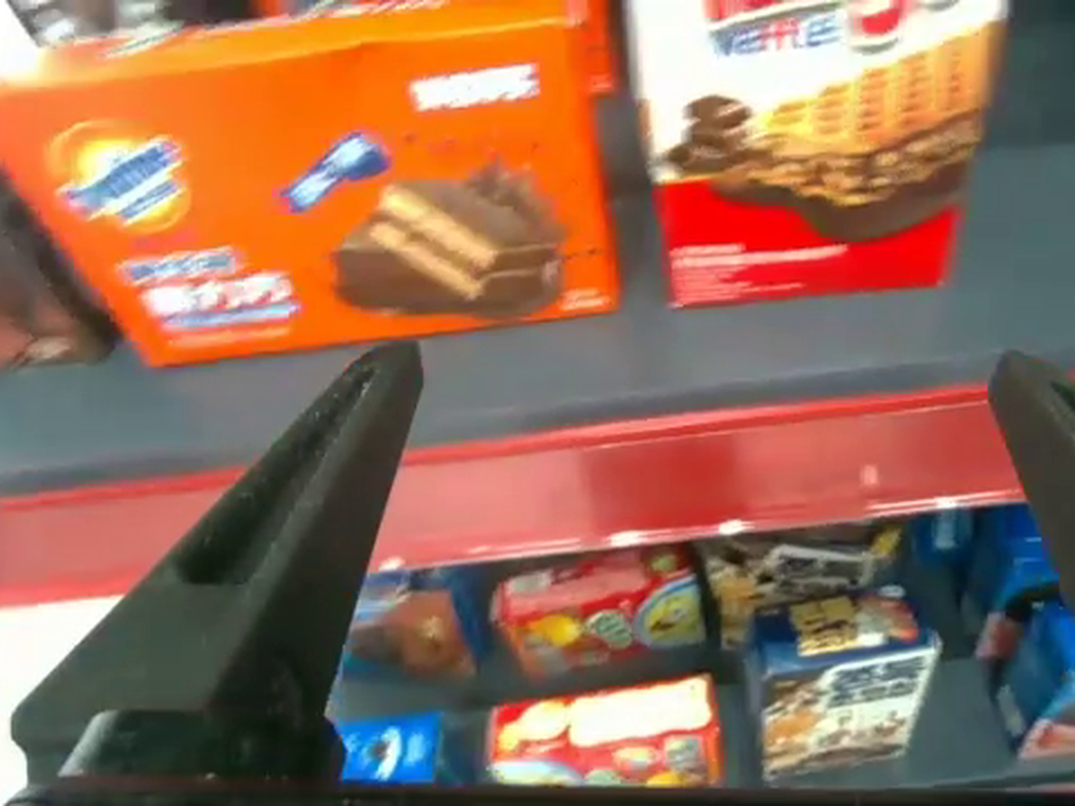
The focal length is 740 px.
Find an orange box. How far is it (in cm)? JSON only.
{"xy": [334, 191], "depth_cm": 23.0}
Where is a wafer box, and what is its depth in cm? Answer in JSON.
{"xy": [814, 135], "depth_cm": 22.1}
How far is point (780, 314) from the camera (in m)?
0.259
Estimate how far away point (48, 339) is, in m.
0.283
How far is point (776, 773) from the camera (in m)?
0.528
